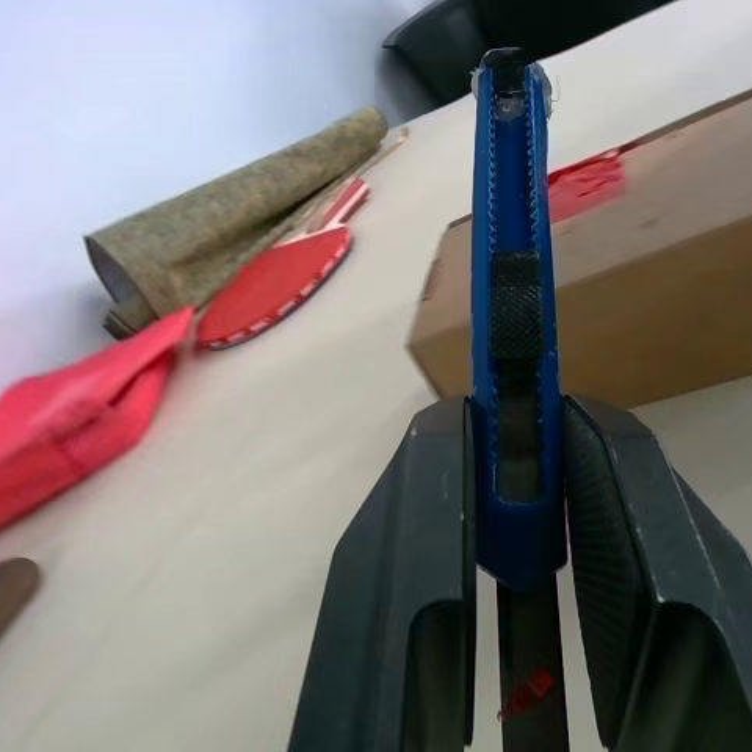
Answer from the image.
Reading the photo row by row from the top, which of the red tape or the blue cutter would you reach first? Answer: the red tape
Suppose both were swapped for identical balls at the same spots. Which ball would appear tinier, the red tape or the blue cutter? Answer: the red tape
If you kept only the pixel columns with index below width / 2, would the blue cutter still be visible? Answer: no
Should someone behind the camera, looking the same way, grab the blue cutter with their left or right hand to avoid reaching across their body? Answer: right
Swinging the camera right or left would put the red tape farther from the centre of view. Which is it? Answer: left
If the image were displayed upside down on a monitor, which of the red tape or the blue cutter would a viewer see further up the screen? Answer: the blue cutter
